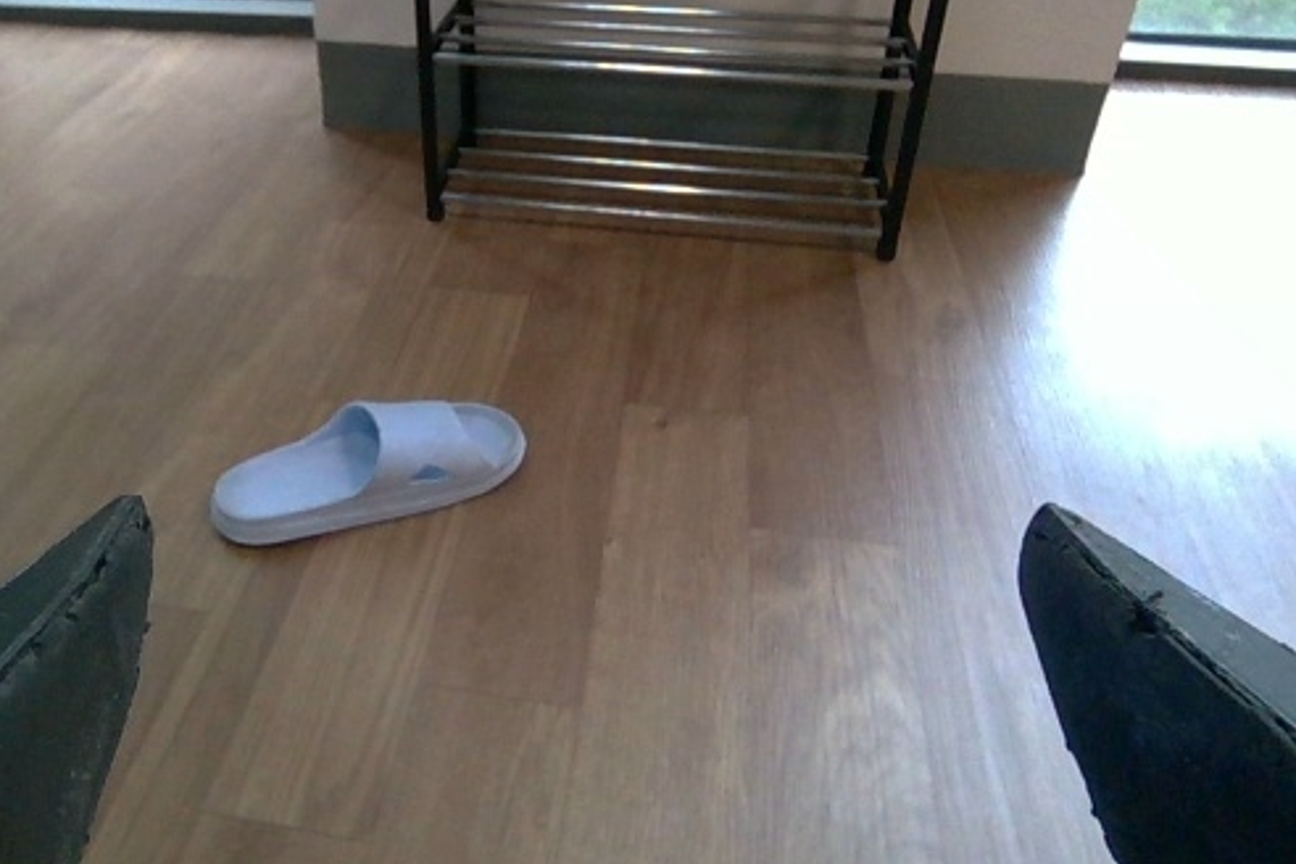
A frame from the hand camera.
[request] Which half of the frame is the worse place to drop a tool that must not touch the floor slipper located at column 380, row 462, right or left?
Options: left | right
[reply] left
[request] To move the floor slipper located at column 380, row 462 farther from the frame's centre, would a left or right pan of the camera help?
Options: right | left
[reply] right
